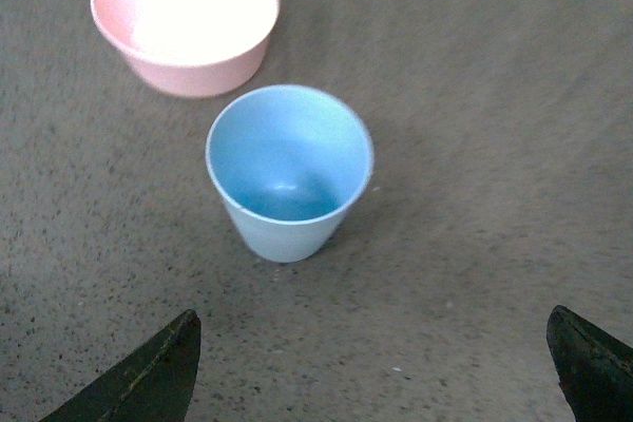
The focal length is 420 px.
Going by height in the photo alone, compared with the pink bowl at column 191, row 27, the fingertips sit lower.
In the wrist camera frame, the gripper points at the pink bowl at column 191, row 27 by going up.
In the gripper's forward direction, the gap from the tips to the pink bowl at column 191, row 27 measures 28.8 centimeters.
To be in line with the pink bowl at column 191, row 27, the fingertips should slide 12.5 centimeters left.
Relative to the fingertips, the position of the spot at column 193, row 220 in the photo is higher.
